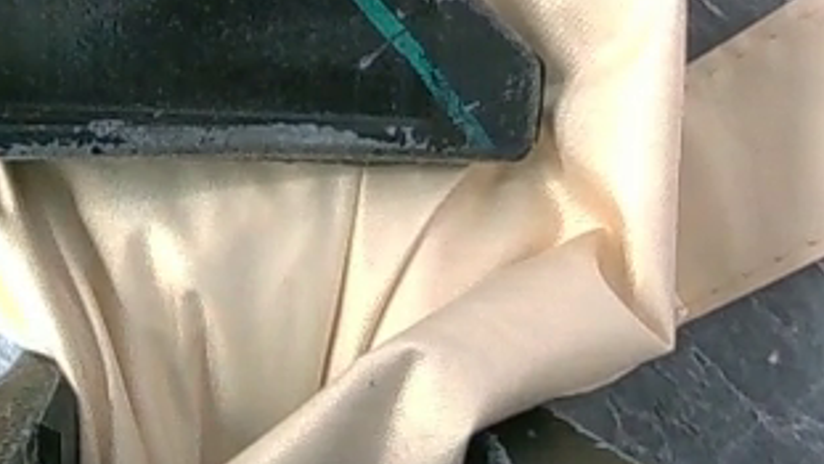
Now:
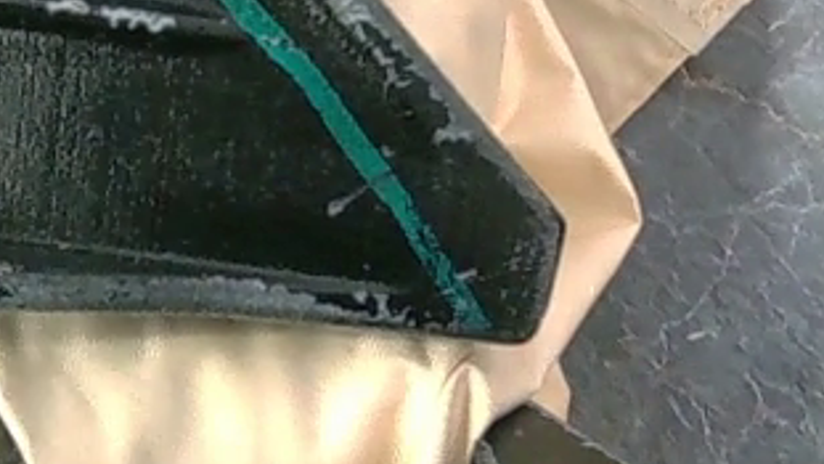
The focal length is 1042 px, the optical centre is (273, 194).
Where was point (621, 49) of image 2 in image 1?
hidden
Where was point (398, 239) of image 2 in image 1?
moved
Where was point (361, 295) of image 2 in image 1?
moved
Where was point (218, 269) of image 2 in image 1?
moved
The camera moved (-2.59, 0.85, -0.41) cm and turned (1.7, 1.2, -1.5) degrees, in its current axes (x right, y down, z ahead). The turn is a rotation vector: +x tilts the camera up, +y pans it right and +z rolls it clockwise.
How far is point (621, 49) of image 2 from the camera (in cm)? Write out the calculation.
In image 1: hidden, so can't triangulate
Depth ≈ 16.4 cm
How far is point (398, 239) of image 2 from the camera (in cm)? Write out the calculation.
In image 1: it moved, so can't triangulate
Depth ≈ 9.2 cm
